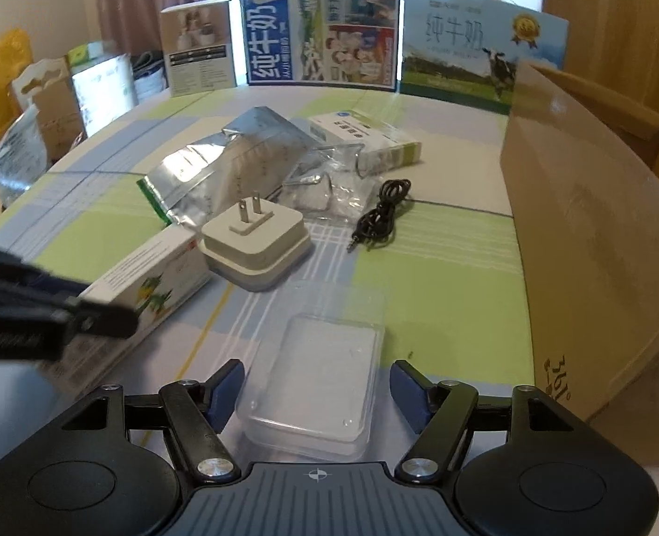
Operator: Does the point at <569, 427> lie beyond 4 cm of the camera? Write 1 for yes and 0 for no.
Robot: 1
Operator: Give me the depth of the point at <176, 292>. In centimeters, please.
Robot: 20.3
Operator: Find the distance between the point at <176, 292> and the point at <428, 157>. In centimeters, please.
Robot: 29.5
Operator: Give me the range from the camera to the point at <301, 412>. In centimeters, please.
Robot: 16.0
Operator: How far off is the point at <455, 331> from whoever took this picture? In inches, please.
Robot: 7.7
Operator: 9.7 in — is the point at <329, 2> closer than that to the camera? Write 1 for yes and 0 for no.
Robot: 0
